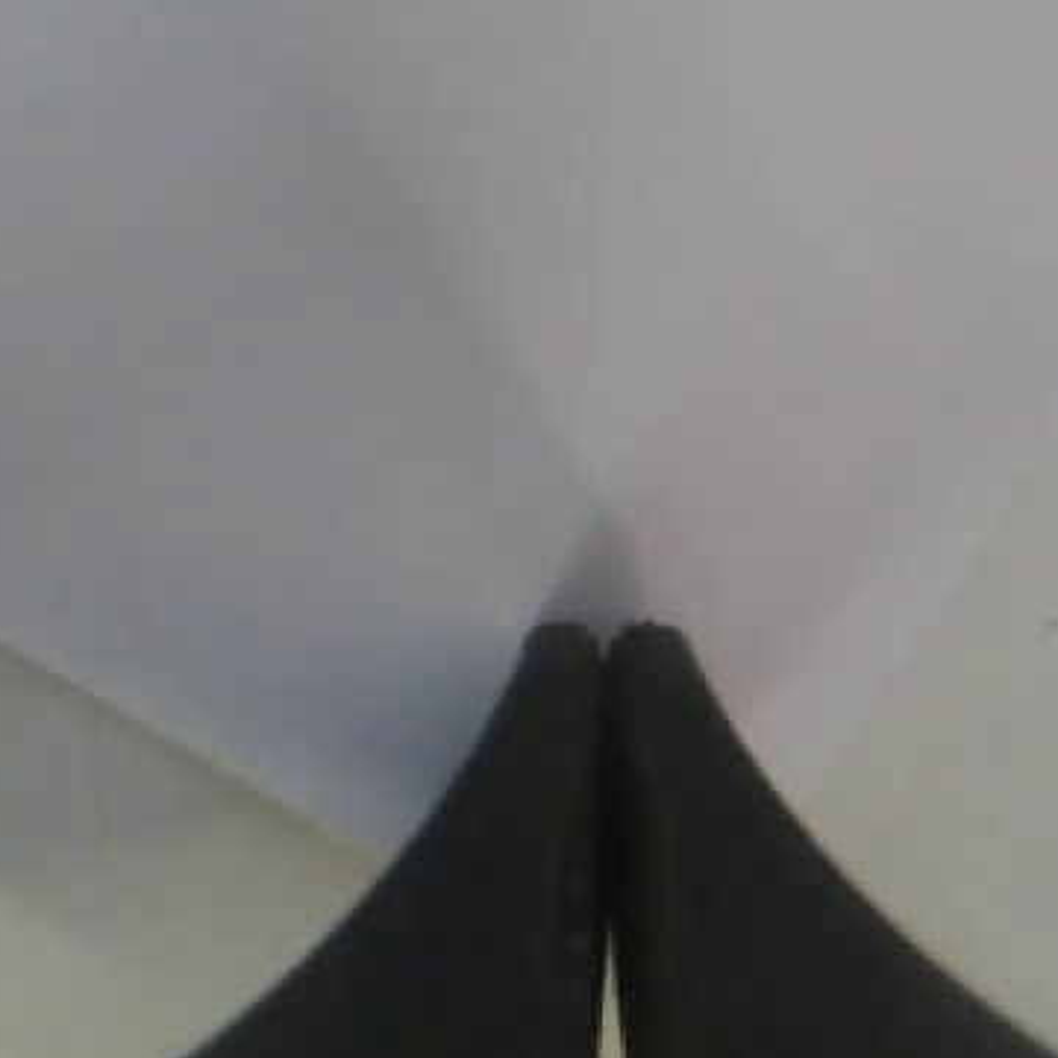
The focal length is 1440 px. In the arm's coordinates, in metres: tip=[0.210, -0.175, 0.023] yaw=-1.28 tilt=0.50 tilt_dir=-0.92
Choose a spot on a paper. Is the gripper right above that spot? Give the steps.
Paper: pixel (304, 201)
Where the gripper would land: (577, 713)
Gap right in the image ≈ -0.023 m
Gap up in the image ≈ 0.045 m
Image right, in the arm's axes = (cos(yaw), sin(yaw)) = (cos(-1.28), sin(-1.28)) = (0.287, -0.958)
Image up, in the arm's axes = (-sin(yaw), cos(yaw)) = (0.958, 0.287)
Move = gap right * image right + gap up * image up = -0.023 * (0.287, -0.958) + 0.045 * (0.958, 0.287) = (0.037, 0.035) m
New position = tip + move = (0.210, -0.175) + (0.037, 0.035) = (0.247, -0.140) m
Length of the move = sqrt(0.037^2 + 0.035^2) = 0.051 m
Lined up (within 0.02 m)? 0.051 >= 0.02, so no
